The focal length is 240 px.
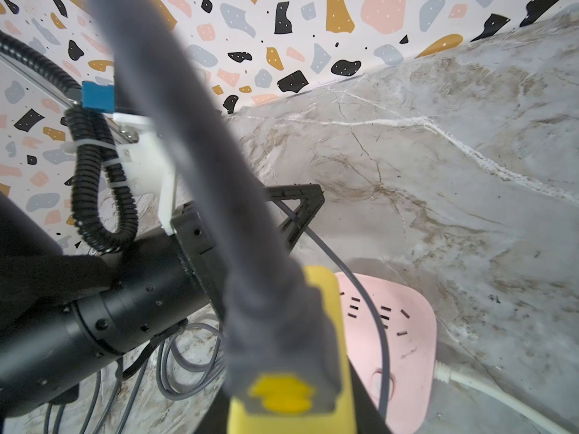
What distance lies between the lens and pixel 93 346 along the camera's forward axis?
0.12 meters

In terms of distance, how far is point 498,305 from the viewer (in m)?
0.19

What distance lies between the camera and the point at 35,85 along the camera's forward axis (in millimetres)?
547

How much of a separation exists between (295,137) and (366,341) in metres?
0.29

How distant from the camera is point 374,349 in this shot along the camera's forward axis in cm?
18.6

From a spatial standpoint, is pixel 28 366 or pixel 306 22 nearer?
pixel 28 366

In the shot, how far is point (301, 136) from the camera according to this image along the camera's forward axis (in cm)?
38.3

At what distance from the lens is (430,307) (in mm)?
182

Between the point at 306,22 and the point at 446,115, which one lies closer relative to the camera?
the point at 446,115

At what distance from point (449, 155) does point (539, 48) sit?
0.519 ft

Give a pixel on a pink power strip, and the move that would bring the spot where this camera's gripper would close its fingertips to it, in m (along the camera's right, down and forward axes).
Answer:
(393, 339), offset (0.077, 0.036, 0.088)

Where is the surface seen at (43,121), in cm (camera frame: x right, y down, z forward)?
(-56.3, -20.4, 56.1)

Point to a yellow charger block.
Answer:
[331, 298]

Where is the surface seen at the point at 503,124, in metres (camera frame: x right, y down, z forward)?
(0.222, -0.089, 0.250)

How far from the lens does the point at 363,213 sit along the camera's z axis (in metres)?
0.28

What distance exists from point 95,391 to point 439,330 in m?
0.42

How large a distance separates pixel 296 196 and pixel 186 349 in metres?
0.24

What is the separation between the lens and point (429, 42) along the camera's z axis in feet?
1.17

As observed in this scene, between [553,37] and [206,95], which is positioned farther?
[553,37]

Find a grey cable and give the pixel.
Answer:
(191, 158)
